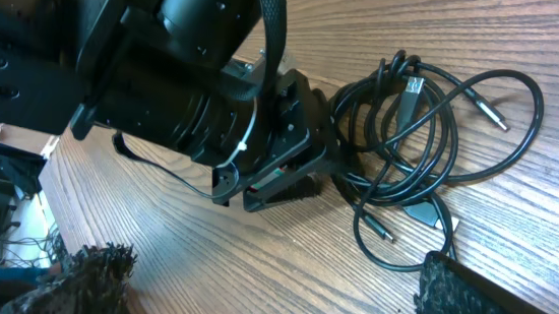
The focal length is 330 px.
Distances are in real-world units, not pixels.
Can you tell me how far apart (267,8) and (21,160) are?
3653 mm

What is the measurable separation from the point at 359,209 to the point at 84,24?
22.6 centimetres

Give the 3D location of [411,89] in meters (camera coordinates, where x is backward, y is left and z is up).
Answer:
(-0.272, -0.109, 0.056)

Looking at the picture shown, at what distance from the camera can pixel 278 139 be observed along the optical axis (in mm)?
217

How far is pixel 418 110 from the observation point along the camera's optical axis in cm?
27.6

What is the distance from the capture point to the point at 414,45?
0.301 metres

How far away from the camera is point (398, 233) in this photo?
261 mm

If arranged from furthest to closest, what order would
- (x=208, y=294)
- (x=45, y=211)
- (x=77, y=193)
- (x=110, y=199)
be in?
(x=45, y=211) > (x=77, y=193) > (x=110, y=199) > (x=208, y=294)

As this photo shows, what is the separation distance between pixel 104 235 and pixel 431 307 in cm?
54.7

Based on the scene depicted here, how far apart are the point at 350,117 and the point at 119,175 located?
421 mm

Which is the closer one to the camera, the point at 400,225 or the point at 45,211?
the point at 400,225

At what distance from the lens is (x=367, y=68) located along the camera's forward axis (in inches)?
12.78

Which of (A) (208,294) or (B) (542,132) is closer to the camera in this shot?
(B) (542,132)

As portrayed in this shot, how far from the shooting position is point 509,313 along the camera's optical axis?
0.063 m

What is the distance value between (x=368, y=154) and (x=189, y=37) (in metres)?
0.199

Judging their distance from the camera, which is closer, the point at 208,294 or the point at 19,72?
the point at 19,72

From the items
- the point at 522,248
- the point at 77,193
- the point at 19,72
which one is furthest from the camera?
the point at 77,193

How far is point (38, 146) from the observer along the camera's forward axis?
0.777 m

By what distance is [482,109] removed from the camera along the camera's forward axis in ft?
0.801

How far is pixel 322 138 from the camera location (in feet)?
0.694

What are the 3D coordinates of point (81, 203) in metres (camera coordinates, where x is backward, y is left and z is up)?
(-0.608, 0.367, -0.086)

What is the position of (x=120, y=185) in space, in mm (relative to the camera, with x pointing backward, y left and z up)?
(-544, 264, -47)
